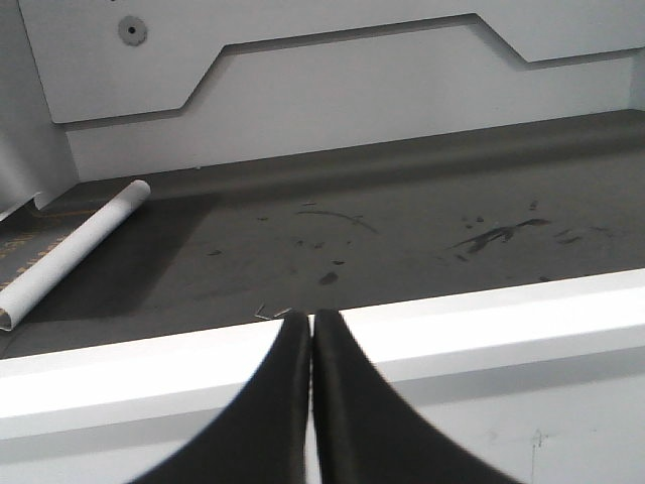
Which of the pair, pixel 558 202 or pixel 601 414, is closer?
pixel 601 414

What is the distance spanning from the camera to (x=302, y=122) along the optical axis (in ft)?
3.538

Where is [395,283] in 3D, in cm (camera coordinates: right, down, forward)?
(8.1, 6.2, 47.3)

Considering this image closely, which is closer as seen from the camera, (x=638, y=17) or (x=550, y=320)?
(x=550, y=320)

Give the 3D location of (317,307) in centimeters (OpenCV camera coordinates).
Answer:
(0.7, 7.9, 44.8)

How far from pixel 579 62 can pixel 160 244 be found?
37.57 inches

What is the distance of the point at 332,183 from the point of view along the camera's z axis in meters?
0.836

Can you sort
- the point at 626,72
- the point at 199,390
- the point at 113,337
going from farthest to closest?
the point at 626,72, the point at 113,337, the point at 199,390

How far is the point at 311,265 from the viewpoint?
53.3 centimetres

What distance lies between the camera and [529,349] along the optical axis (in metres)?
0.352

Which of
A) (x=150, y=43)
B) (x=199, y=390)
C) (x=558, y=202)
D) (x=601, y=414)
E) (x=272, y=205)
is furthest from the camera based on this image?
(x=150, y=43)

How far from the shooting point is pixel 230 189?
0.883 metres

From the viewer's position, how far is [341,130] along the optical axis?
1.091m

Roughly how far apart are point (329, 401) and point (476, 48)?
43.06 inches

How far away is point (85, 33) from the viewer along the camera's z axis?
0.966 m

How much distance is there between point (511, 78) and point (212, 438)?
1.147 m

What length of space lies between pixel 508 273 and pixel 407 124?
68.5 centimetres

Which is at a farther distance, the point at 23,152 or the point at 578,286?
the point at 23,152

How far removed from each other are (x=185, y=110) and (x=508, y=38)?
0.684 metres

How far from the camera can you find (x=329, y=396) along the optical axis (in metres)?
0.085

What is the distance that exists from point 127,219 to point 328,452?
0.763 meters

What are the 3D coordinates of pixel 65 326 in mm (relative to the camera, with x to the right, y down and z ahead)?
(-231, 101, 473)

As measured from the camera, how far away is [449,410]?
0.376m
